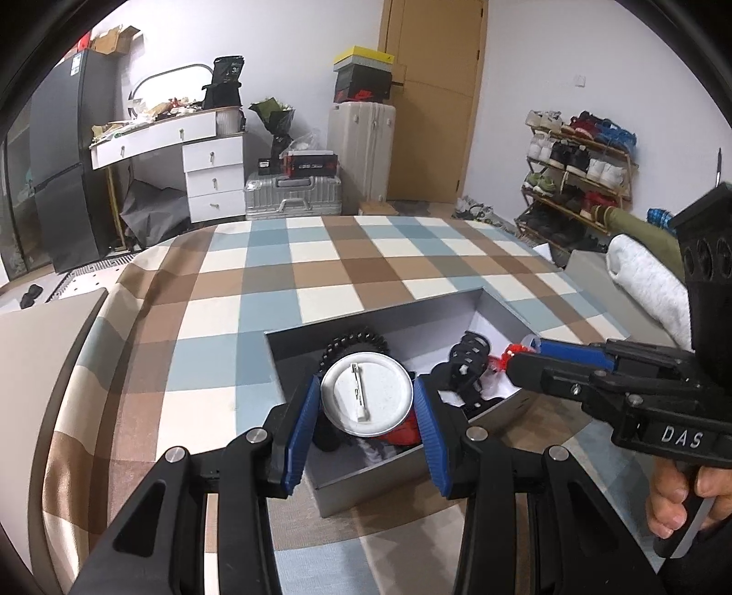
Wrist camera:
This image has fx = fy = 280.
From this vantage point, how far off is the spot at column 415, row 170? Depth: 198.2 centimeters.
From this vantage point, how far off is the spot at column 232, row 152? Depth: 116.8 centimeters.
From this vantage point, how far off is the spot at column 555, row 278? Depth: 41.8 centimeters.
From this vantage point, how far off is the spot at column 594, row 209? Depth: 97.6 centimeters.
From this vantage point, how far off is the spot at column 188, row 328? Depth: 23.6 centimeters.
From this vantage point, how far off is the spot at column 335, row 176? Depth: 125.1 centimeters.
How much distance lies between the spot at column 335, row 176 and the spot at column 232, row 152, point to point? That's roughly 57.7 centimeters.
